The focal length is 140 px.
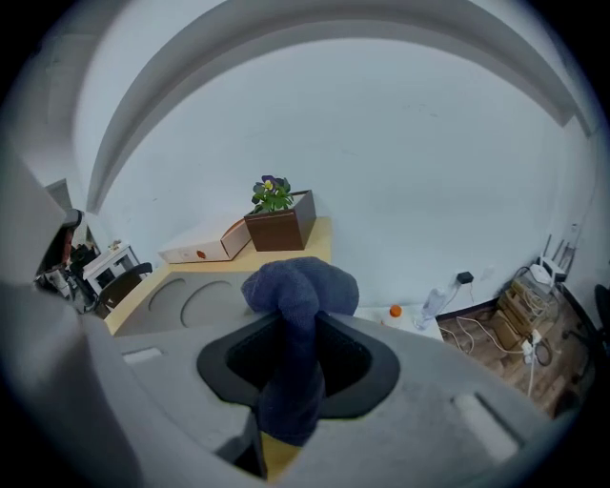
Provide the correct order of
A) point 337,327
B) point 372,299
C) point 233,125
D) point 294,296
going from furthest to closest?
1. point 372,299
2. point 233,125
3. point 294,296
4. point 337,327

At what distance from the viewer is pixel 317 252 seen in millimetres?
308

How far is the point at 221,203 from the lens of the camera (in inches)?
20.93

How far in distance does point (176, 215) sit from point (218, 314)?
762 mm

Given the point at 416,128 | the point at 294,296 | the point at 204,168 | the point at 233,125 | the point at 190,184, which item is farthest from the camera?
the point at 190,184

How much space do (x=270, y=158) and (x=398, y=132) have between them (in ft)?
1.33

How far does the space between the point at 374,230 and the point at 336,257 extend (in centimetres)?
17.4

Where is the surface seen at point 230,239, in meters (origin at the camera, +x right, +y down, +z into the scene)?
(-0.179, -0.004, 0.338)

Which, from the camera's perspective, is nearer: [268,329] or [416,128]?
[268,329]

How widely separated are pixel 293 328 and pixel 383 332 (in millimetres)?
60

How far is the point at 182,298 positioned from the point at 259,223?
0.21 m

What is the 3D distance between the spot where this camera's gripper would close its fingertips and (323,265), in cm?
4.2

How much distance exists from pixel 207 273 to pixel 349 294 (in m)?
0.23

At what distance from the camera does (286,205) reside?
31.5cm

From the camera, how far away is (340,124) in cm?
34.2

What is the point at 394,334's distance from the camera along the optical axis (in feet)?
0.21

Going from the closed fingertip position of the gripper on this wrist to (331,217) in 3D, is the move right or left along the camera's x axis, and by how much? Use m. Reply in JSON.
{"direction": "right", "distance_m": 0.106}

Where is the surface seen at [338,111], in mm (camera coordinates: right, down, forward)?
(105, -372, 325)

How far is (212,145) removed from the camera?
42.3cm

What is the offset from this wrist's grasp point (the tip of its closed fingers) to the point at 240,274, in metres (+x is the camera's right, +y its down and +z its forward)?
(-0.084, -0.005, 0.095)

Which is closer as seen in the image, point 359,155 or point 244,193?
point 359,155

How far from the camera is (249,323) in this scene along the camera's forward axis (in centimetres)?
8.0

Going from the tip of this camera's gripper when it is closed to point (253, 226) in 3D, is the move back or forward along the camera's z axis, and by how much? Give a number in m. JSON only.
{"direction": "forward", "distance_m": 0.216}

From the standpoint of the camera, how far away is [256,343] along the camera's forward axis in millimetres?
71

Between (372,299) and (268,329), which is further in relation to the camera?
(372,299)

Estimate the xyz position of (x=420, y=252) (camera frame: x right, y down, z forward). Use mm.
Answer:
(467, 42, 473)

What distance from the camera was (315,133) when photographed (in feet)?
1.21
